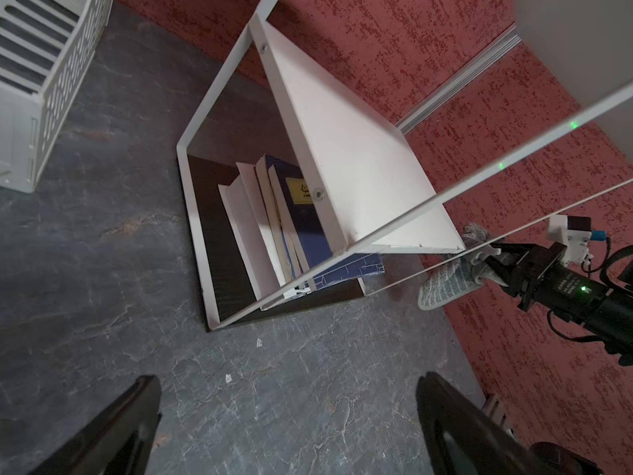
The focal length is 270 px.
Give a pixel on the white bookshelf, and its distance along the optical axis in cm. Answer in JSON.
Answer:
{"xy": [359, 164], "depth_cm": 22.8}

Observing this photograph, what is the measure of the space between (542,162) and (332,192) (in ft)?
2.455

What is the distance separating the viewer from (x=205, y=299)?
248 mm

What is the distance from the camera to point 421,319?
0.606 meters

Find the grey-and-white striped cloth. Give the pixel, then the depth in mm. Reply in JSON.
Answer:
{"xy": [442, 285], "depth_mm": 479}

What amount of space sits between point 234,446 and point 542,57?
1.640 ft

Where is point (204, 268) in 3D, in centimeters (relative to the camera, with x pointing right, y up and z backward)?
(-11.4, -2.9, -26.0)

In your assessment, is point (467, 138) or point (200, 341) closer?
point (200, 341)

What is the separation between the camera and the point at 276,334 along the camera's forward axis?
0.306m

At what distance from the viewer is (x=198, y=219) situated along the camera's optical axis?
0.927ft

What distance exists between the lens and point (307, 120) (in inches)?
7.48

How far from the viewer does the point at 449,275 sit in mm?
479

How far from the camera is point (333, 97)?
26.4 centimetres

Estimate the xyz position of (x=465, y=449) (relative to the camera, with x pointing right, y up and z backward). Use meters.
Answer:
(0.039, -0.052, -0.075)

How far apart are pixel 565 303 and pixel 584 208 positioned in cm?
38.1

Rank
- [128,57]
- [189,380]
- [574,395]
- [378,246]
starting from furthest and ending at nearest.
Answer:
[574,395]
[128,57]
[189,380]
[378,246]

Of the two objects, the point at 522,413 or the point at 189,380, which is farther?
the point at 522,413

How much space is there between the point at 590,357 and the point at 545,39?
62.3cm

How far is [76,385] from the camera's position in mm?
164
